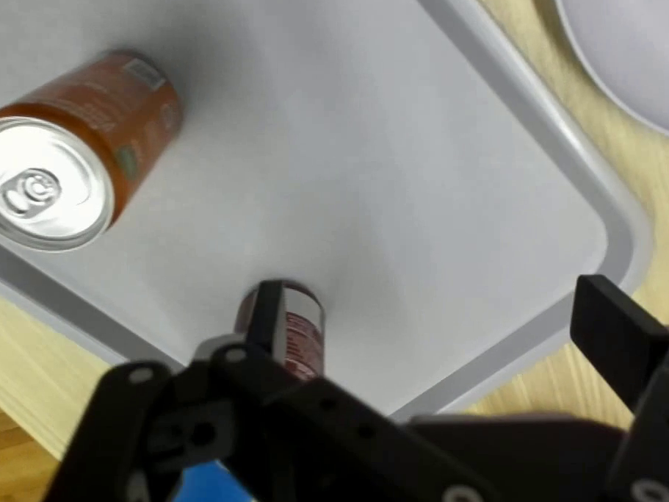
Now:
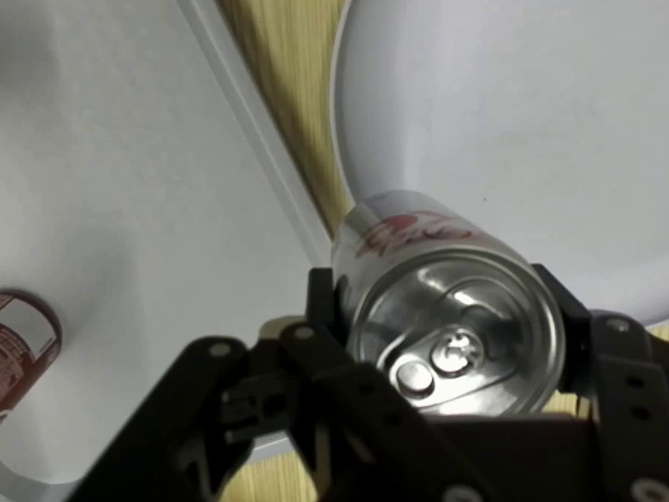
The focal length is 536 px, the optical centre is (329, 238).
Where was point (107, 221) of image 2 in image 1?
[339, 187]
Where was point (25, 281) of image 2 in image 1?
[277, 271]
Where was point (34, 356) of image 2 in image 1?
[320, 331]
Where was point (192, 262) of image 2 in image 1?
[427, 199]
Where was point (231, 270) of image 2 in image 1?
[468, 192]
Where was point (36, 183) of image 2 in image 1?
[266, 175]
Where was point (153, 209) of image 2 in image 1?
[380, 159]
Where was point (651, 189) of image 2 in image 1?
out of view
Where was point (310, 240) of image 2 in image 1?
[549, 133]
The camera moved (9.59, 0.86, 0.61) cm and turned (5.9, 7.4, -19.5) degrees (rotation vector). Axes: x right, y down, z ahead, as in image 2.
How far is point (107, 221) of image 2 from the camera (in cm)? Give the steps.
Same point in image 1: (339, 187)
Lens distortion: small
With the camera's turn undone = (339, 187) rotated by (-5.9, -7.4, 19.5) degrees = (278, 236)
Parallax in x = 278 - 107 = 171 px
Pixels from centre = 278 - 329 = -51 px
Depth = (focal length * move right - pixels from centre * move ahead) / parallax = (536 * 9.59 - (-51) * 0.61) / 171 = (5140.24 - (-31.11)) / 171 = 5171.35 / 171 = 30.2 cm
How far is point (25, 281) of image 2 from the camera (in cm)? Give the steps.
Same point in image 1: (277, 271)
Lens distortion: small
With the camera's turn undone = (277, 271) rotated by (-5.9, -7.4, 19.5) degrees = (188, 295)
Parallax in x = 188 - 25 = 163 px
Pixels from centre = 188 - 329 = -141 px
Depth = (focal length * move right - pixels from centre * move ahead) / parallax = (536 * 9.59 - (-141) * 0.61) / 163 = (5140.24 - (-86.01)) / 163 = 5226.25 / 163 = 32.1 cm
